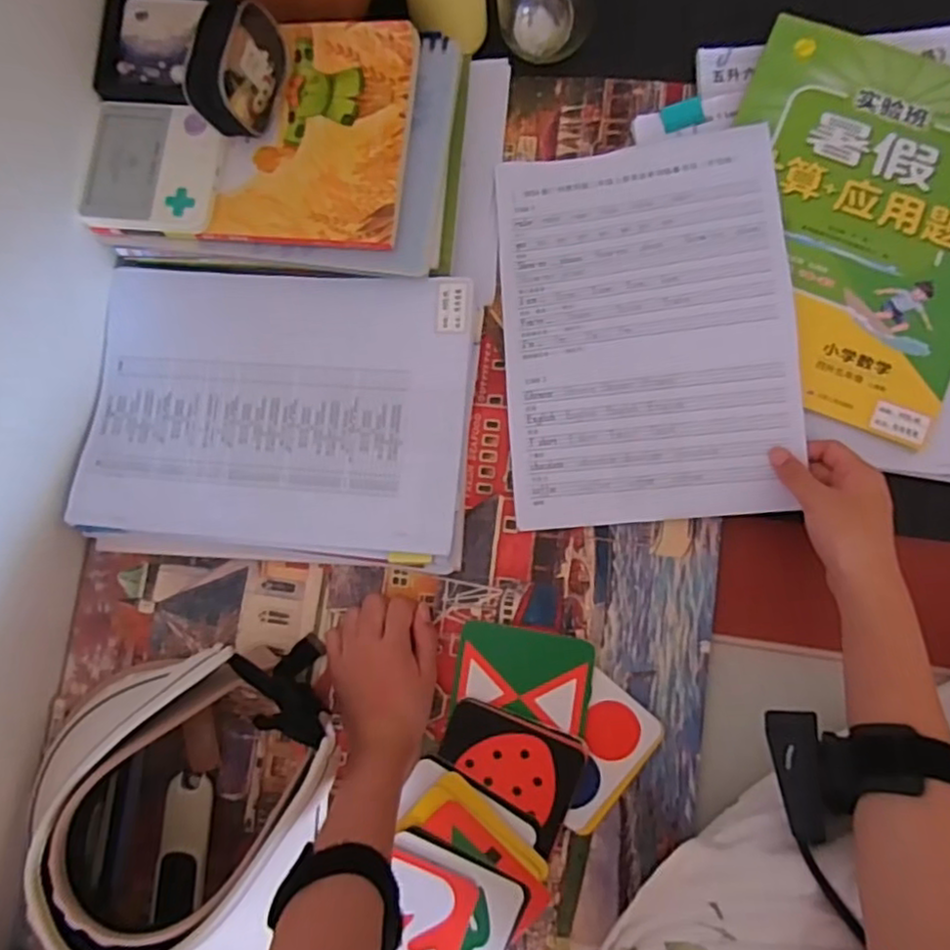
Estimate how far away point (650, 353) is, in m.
0.491
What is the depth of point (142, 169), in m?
0.495
